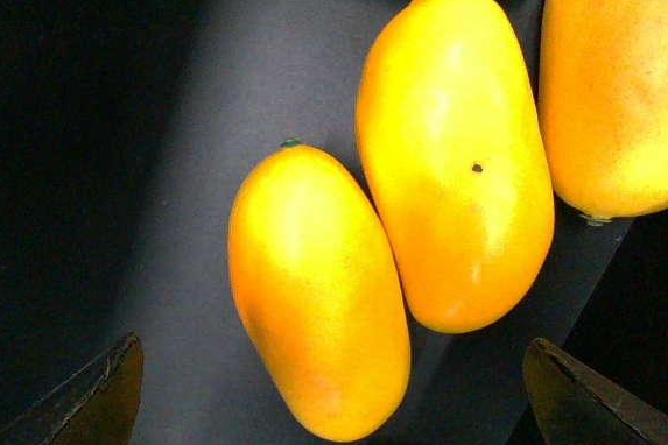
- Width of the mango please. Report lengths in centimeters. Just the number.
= 5.6
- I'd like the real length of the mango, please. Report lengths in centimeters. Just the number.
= 10.6
